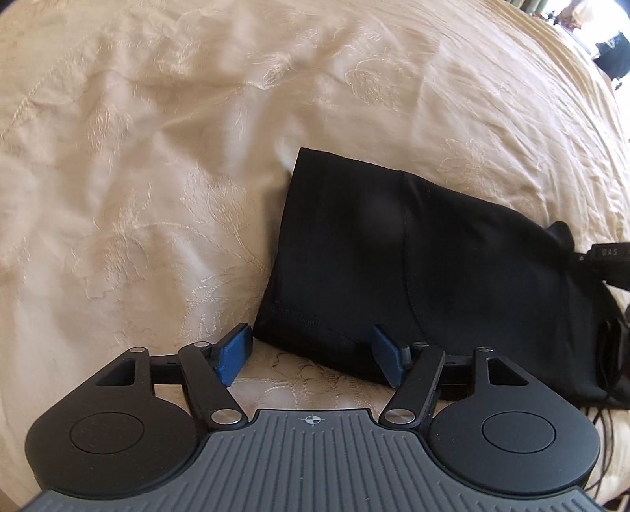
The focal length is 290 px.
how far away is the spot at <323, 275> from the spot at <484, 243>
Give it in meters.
0.121 m or so.
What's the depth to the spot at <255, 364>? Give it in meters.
Its depth is about 0.147 m.
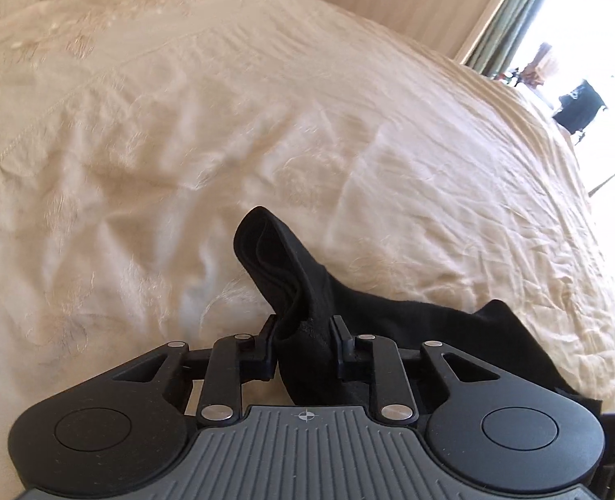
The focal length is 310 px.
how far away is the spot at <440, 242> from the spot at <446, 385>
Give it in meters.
0.331 m or so.
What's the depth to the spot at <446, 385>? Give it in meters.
Its depth is about 0.068 m.
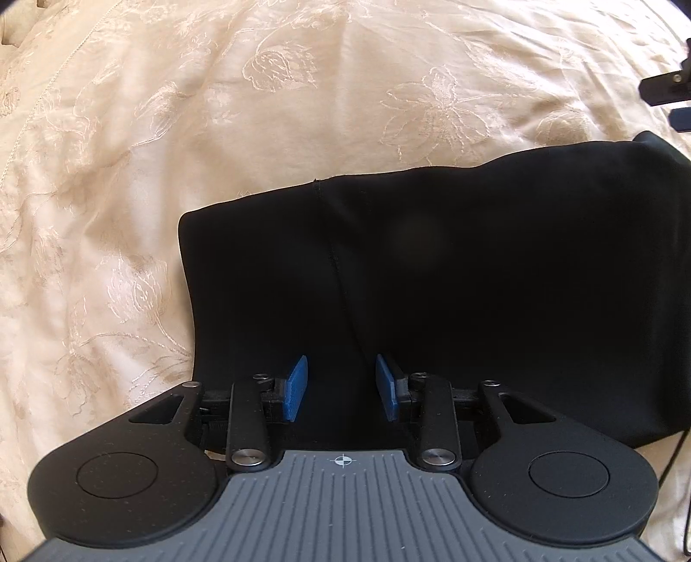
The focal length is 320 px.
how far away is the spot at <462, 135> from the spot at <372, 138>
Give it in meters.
0.053 m or so.
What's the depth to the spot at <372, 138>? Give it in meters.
Its depth is about 0.169 m.
